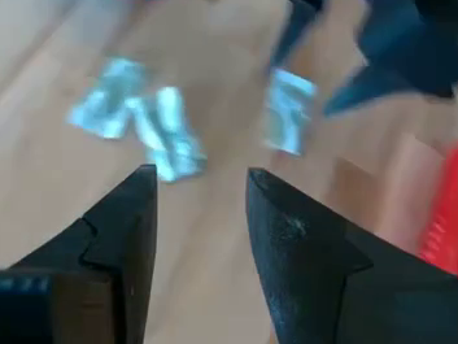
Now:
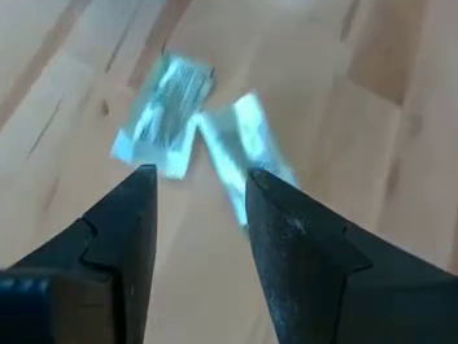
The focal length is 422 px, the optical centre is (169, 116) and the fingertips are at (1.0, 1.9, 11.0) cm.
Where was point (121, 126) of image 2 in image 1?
[79, 103]
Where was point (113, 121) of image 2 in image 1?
[73, 99]
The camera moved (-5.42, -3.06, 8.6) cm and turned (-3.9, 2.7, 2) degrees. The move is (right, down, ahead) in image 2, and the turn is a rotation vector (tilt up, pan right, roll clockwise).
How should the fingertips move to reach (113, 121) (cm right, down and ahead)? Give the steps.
In image 1: (73, 99)
Lens distortion: small
With the camera's turn undone = (73, 99) rotated by (3.9, -2.7, -2) degrees = (50, 74)
Disparity in x = 50 - 113 = -63 px
Pixels from centre = 50 - 169 = -119 px
Depth = (focal length * move right - pixels from centre * move ahead) / disparity = (422 * (-5.42) - (-119) * 8.6) / (-63) = (-2287.24 - (-1023.4)) / (-63) = -1263.84 / (-63) = 20.1 cm
Right of the camera = (x - centre x) * depth / focal length = (113 - 169) * 20.1 / 422 = -2.7 cm
Down from the camera = (y - centre y) * depth / focal length = (121 - 116) * 20.1 / 422 = 0.2 cm
From the fingertips = (right, down, depth) - fingertips = (-2.7, 0.2, 20.1) - (1.0, 1.9, 11.0) = (-3.7, -1.7, 9.1) cm
Would closing now pinch that exact spot? no
